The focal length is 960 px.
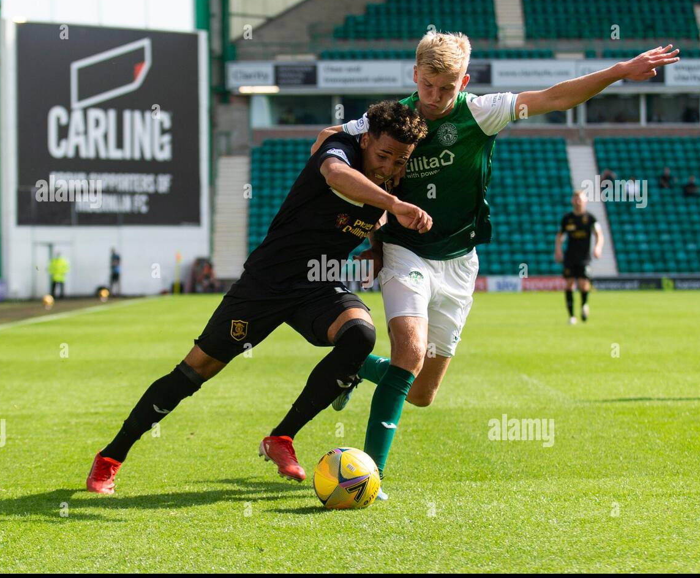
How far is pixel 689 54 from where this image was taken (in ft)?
123

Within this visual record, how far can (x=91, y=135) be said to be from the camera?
3267cm

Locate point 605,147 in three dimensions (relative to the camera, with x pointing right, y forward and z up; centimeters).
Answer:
(1005, 3783, 554)

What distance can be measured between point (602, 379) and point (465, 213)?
4457 mm

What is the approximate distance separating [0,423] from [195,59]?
93.4ft

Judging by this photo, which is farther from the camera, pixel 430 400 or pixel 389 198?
pixel 430 400

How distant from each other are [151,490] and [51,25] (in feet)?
99.4

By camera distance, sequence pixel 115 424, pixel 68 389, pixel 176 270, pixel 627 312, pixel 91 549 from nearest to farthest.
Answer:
pixel 91 549, pixel 115 424, pixel 68 389, pixel 627 312, pixel 176 270

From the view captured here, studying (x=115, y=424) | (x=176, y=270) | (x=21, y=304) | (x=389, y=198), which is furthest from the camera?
(x=176, y=270)

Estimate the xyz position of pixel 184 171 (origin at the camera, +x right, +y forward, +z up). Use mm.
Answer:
(-5784, 33558, 4102)

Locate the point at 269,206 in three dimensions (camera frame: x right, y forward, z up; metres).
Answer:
(-2.95, 35.29, 3.05)

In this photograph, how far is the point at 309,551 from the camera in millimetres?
3534

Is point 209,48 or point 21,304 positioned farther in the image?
point 209,48

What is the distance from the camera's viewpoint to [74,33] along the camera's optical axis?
1270 inches

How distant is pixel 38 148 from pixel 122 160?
2.74 meters

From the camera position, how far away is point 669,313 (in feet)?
64.2

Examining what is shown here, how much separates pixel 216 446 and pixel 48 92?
28.7m

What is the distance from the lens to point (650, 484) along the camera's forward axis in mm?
4691

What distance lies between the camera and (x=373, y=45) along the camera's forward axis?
38.4 meters

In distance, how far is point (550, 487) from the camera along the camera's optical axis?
15.4ft

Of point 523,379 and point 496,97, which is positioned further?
point 523,379

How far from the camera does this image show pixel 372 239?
17.9 feet
